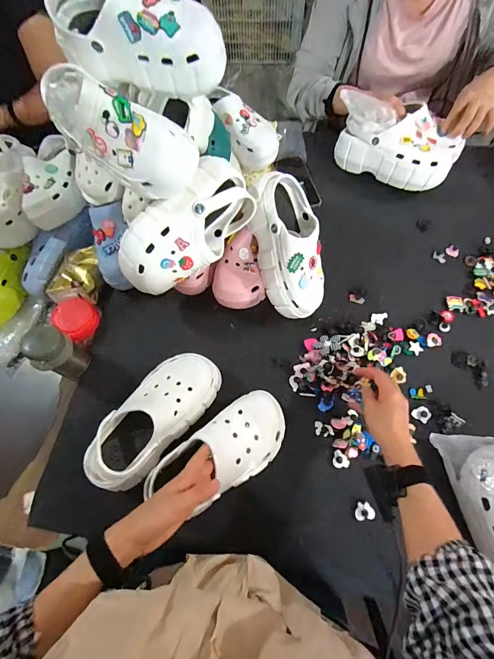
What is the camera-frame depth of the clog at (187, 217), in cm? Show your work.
Edge pixels: (128, 281), (243, 177)
True size across the view ≈ 27.4 cm
Apparent size = √((243 − 128)² + (281 − 177)²) = 155 px
Focal length ≈ 320 px
Depth = focal length × true size ÷ apparent size = 320 × 27.4 ÷ 155 = 56.6 cm
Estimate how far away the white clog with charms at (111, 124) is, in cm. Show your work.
Edge pixels: (40, 86), (194, 176)
True size across the view ≈ 25.5 cm
Apparent size = √((194 − 40)² + (176 − 86)²) = 178 px
Depth = focal length × true size ÷ apparent size = 320 × 25.5 ÷ 178 = 45.8 cm
